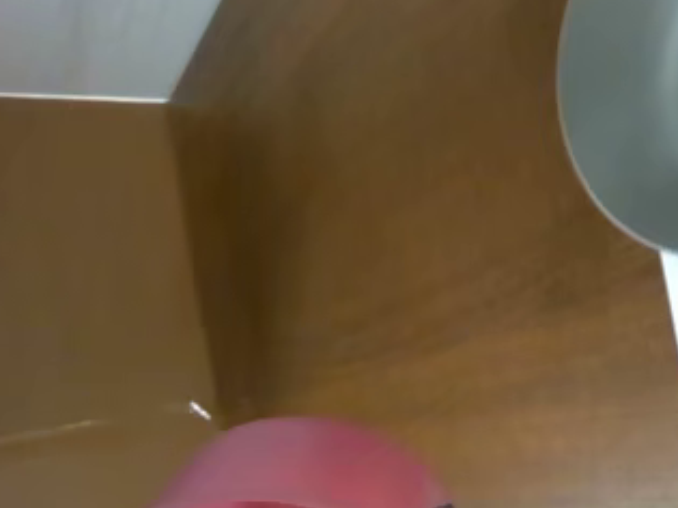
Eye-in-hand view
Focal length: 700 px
Prompt: Depth comparison between the spot at (11, 283) and the spot at (300, 267): which is farther? Format: JSON
Response: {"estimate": "spot at (11, 283)"}

Prompt: Kindly provide the distance between the spot at (422, 440) and the spot at (300, 267). In millimeters, please. Format: JSON
Response: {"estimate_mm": 232}

Prompt: need distance the spot at (3, 102) to the spot at (345, 13)
In millimeters, please. Format: JSON
Response: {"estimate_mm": 567}

Prompt: Quick check: how far is the spot at (11, 283) from the spot at (392, 392), in millimeters? Format: JSON
Response: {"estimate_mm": 560}

Prompt: Compare the depth of the spot at (429, 321) and the spot at (345, 13); which is closer to the camera? Format: JSON
Response: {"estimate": "spot at (429, 321)"}

